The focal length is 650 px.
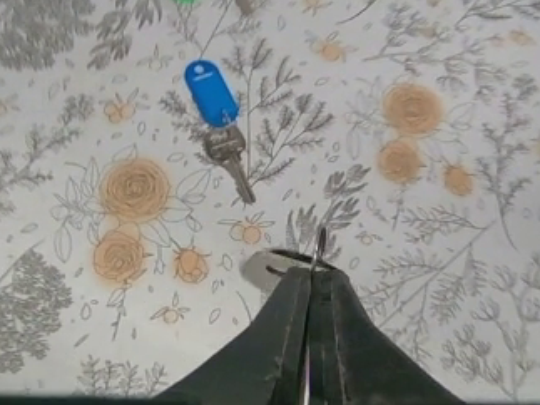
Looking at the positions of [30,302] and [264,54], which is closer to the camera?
[30,302]

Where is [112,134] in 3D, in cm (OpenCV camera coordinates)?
(-9.2, -4.0, 39.2)

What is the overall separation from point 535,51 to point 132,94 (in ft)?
0.916

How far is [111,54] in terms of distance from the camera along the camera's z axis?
1.355ft

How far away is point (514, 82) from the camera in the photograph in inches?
17.19

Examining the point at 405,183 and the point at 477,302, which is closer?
the point at 477,302

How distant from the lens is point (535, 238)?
393 mm

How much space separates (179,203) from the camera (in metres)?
0.379

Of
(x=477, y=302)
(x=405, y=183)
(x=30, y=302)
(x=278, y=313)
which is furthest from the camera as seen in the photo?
(x=405, y=183)

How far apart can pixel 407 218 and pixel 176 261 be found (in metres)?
0.139

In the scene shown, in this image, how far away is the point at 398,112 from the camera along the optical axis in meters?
0.418

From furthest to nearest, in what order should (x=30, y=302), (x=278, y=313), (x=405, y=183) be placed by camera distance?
(x=405, y=183) > (x=30, y=302) > (x=278, y=313)

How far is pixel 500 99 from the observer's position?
0.430 metres

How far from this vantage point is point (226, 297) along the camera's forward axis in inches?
14.24

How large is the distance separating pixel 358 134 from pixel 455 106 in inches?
2.85

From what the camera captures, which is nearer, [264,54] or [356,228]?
[356,228]

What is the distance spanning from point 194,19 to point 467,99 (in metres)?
0.188

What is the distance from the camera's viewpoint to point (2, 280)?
35.4 cm

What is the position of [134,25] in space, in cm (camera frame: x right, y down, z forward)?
(-8.6, -11.2, 42.3)

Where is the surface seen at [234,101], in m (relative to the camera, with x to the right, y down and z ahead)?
(-0.021, -0.062, 0.404)

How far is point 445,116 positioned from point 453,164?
3.5 cm

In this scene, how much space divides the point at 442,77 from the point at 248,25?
0.440 feet

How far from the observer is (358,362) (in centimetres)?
8.8
